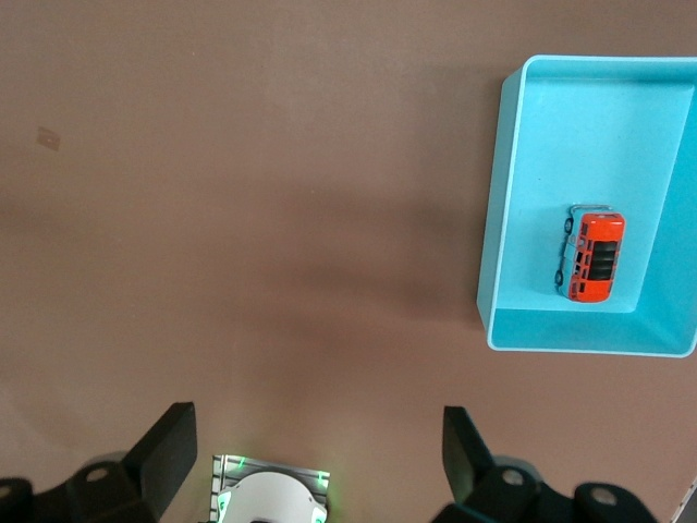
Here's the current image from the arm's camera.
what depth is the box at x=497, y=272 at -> Around 46.4 cm.
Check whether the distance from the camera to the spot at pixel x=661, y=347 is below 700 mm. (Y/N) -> Y.
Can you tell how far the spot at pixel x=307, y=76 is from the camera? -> It's 51.3 cm away.
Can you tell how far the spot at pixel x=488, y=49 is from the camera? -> 49.3 cm from the camera.
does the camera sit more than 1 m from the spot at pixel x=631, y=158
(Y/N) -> N.
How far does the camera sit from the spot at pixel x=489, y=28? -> Depth: 48.7 cm.
